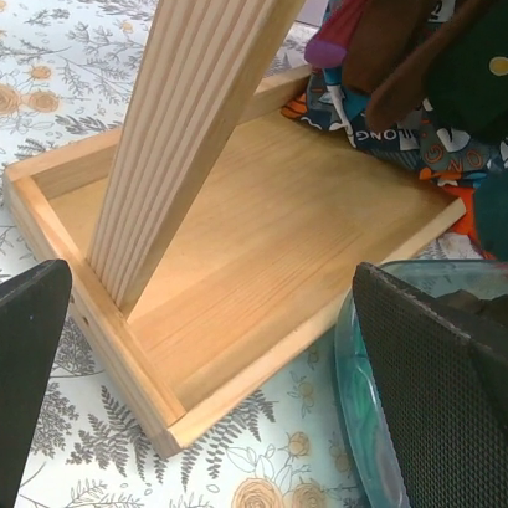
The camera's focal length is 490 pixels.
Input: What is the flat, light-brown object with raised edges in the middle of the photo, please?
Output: It is a shallow wooden tray.
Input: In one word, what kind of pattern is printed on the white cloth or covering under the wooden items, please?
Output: Floral
Input: How much approach distance remains between the fingertips and the stand post at [199, 98] (cm)? Leave out the unit.
Output: 6.6
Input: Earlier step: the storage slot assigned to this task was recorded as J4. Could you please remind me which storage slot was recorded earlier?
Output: Slot J4
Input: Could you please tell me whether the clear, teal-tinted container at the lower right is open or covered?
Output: The part of the container in view is open at the top.
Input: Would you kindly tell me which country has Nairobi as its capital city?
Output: Kenya
